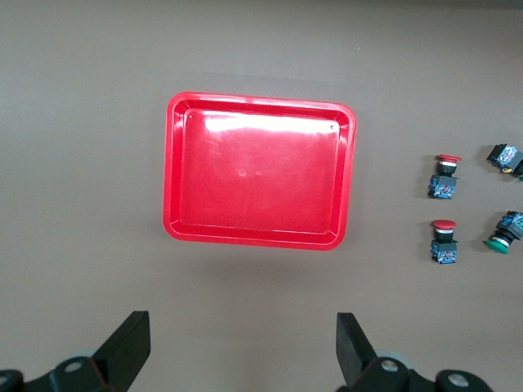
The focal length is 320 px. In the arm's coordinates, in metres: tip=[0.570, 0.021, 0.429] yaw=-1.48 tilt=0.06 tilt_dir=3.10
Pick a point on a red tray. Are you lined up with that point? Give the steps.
Red tray: pixel (258, 167)
Where the gripper would land: (260, 197)
Error right in the image ≈ -0.003 m
Error up in the image ≈ 0.056 m
Image right, in the arm's axes = (cos(yaw), sin(yaw)) = (cos(-1.48), sin(-1.48)) = (0.091, -0.996)
Image up, in the arm's axes = (-sin(yaw), cos(yaw)) = (0.996, 0.091)
Move = error right · image right + error up · image up = -0.003 · (0.091, -0.996) + 0.056 · (0.996, 0.091) = (0.056, 0.008) m
Target = tip + move = (0.570, 0.021) + (0.056, 0.008) = (0.626, 0.029) m
Length of the move = √(0.056² + 0.008²) = 0.057 m
Lined up (within 0.02 m)? 0.057 ≥ 0.02, so no
